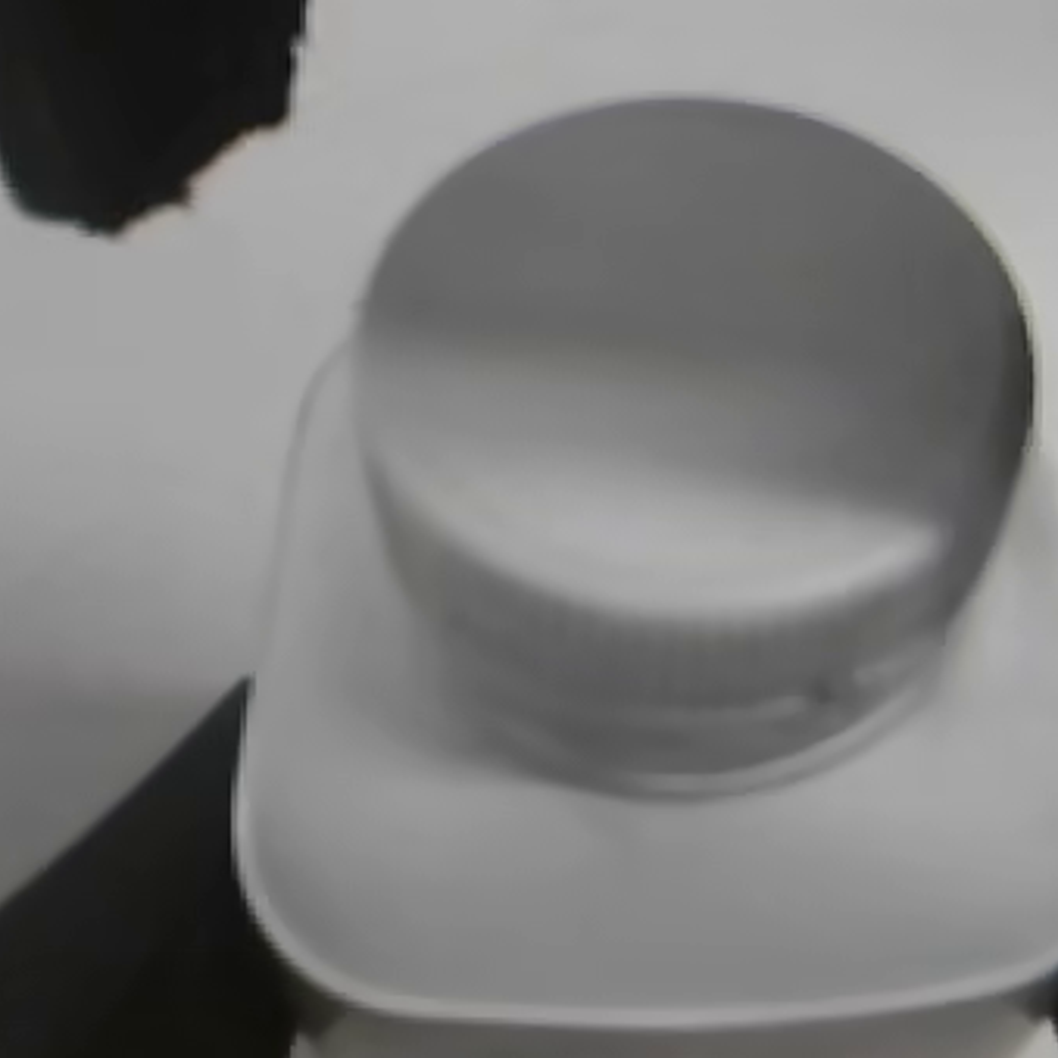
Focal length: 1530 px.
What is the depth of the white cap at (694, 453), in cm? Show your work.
Physical size ≈ 4.0 cm
Edge pixels: (694, 101), (694, 788)
Size in the image = 788 - 101 = 687 px
Distance = focal length · physical size / size in the image = 1530 · 4.0 / 687 = 8.9 cm
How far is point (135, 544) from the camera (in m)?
0.196
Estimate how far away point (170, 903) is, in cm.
8.9
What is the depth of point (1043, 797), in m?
0.089
